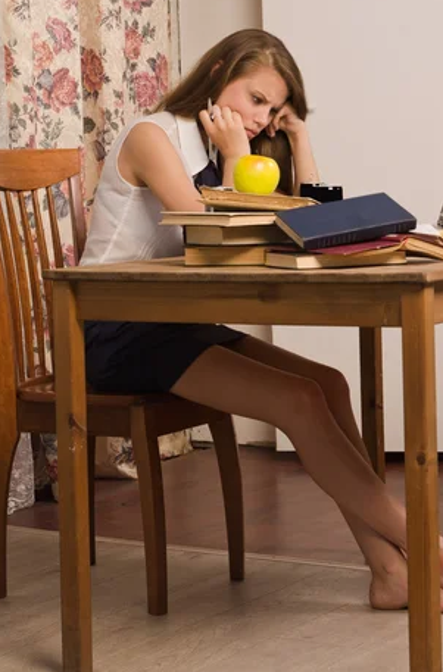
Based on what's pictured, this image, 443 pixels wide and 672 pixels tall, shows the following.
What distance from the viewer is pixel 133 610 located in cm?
252

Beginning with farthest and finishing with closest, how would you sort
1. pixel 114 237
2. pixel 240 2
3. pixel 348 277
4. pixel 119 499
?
pixel 240 2 → pixel 119 499 → pixel 114 237 → pixel 348 277

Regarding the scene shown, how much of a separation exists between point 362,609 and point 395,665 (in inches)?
12.6

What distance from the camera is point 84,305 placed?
2.12m

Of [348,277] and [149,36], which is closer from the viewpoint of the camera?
[348,277]

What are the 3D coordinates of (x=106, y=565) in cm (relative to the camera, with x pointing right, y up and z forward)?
(-24, -49, 286)

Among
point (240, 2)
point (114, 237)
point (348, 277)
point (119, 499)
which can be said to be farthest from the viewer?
point (240, 2)

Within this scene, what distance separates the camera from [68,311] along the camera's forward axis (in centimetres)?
211

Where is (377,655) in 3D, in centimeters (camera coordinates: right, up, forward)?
(25, -52, 220)

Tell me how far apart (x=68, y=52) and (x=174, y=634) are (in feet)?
5.96

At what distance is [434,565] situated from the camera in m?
1.83

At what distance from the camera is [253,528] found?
3.17m

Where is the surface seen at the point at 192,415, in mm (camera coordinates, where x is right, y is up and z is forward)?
(-55, -149, 2537)

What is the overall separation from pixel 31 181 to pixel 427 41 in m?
1.54

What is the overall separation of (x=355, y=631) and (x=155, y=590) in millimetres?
384

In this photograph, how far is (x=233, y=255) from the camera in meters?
2.03

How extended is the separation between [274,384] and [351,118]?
6.01 ft

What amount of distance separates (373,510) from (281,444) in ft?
5.83

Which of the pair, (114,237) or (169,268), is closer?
(169,268)

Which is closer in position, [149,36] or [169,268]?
[169,268]

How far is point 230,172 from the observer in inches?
102

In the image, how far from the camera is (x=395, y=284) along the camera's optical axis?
181cm

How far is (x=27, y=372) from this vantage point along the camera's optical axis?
9.26 ft
